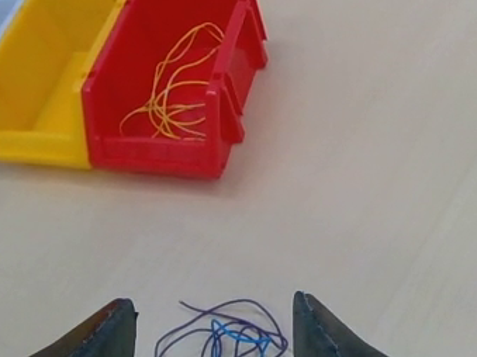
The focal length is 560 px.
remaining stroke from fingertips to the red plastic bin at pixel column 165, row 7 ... 41.2 cm.
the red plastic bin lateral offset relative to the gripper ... Left: 5.4 cm.
